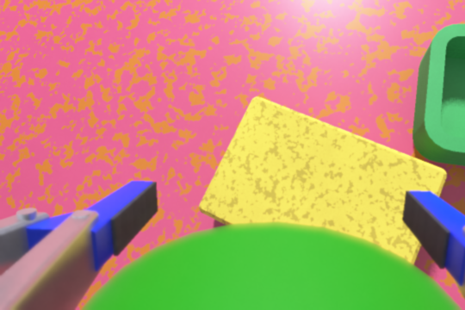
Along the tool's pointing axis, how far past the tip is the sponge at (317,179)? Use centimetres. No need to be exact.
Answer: roughly 5cm
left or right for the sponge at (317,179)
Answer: right
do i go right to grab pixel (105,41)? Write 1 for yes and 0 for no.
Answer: 0
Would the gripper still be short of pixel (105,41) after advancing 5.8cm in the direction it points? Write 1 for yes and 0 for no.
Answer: 1
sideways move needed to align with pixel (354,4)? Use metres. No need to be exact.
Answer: right by 0.05m
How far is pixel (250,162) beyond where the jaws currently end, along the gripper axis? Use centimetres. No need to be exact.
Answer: roughly 5cm
